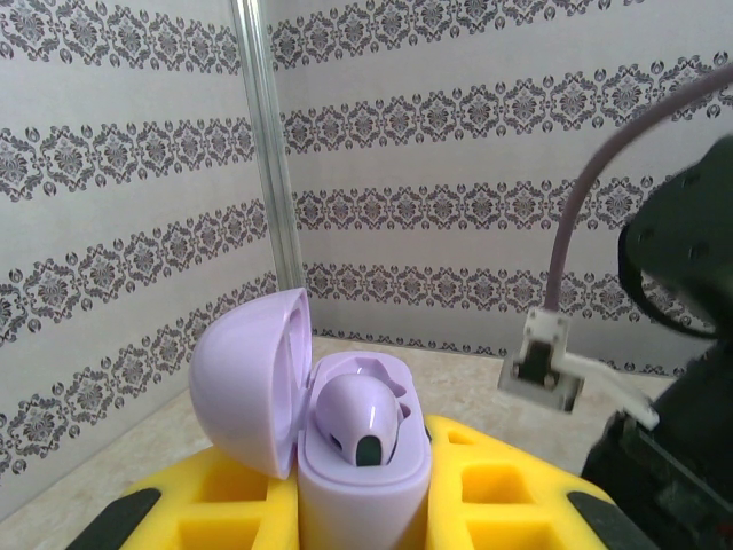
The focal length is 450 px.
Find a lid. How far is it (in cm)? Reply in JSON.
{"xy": [250, 363], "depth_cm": 6.4}
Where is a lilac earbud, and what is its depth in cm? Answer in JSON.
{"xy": [357, 407], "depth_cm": 6.6}
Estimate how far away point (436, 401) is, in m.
0.561
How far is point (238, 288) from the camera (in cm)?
75.4
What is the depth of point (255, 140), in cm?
77.1
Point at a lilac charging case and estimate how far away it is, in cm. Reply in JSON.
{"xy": [255, 389], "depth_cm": 6.2}
